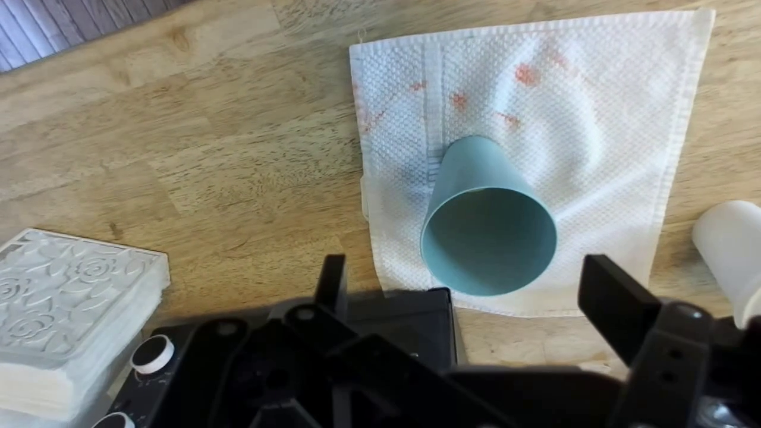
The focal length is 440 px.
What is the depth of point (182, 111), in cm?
40.5
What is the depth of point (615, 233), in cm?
41.3
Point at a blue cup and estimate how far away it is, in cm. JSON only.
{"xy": [490, 230], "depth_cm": 35.3}
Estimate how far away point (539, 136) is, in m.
0.376
